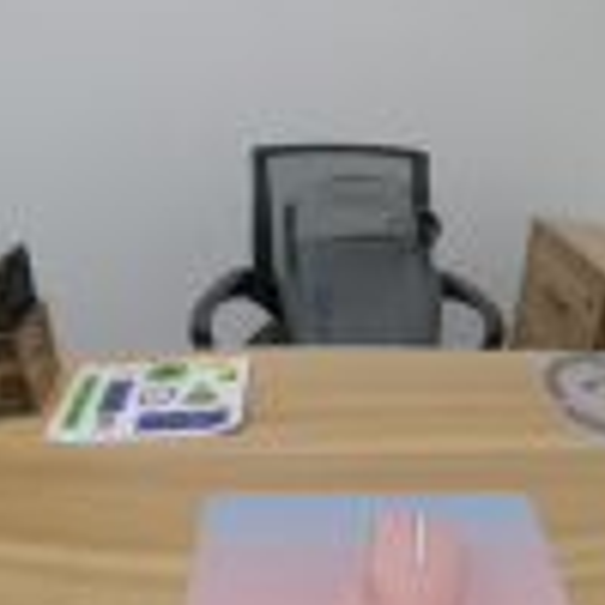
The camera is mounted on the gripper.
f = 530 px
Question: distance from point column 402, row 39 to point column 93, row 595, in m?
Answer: 1.64 metres.

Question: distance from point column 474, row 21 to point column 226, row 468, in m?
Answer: 1.60 metres.

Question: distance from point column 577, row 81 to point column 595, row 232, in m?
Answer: 0.66 metres.

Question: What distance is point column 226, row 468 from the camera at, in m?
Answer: 0.42 metres.

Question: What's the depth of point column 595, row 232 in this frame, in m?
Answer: 1.23 metres.

